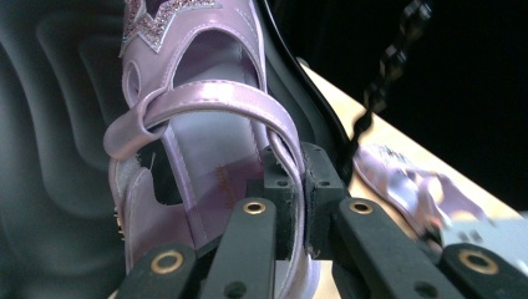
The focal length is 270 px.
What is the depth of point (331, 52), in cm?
147.7
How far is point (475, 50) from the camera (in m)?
0.909
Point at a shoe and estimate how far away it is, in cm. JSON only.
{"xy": [402, 183], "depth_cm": 35.5}
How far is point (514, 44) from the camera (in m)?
0.824
